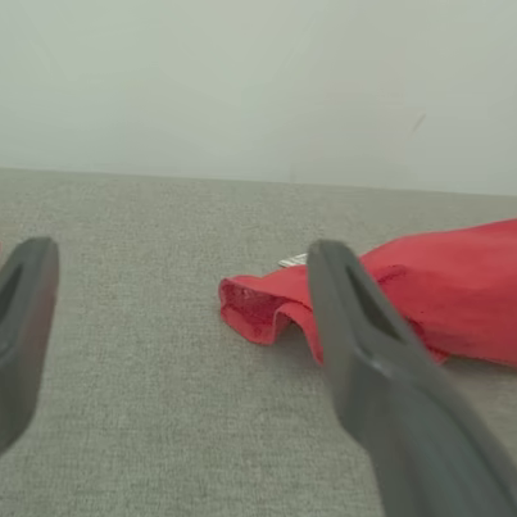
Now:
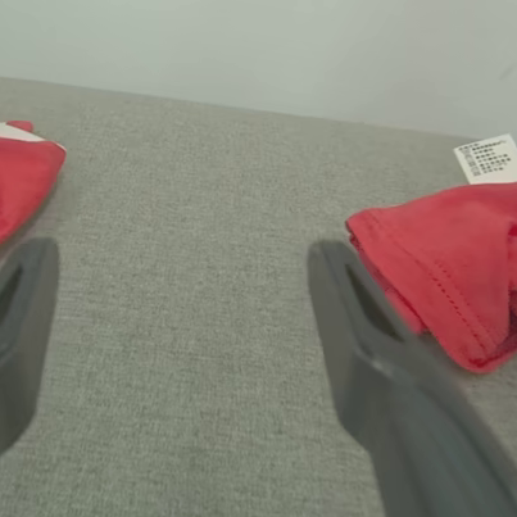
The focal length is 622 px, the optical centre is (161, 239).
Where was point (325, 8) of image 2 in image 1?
[242, 78]
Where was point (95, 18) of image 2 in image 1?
[28, 102]
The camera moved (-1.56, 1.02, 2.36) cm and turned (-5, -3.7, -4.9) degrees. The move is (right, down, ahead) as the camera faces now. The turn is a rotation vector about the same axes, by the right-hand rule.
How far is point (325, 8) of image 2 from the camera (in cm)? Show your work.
In image 1: (242, 78)
Lens distortion: small
Without the rotation = (242, 78) rotated by (5, 3.7, 4.9) degrees = (302, 26)
Parallax in x = 302 − 325 = -23 px
Pixels from centre = 302 − 161 = 141 px
Depth = (focal length × move right − pixels from centre × move ahead) ÷ parallax = (622 × (-1.56) − 141 × 2.36) ÷ (-23) = (-970.32 − 332.76) ÷ (-23) = -1303.08 ÷ (-23) = 56.7 cm
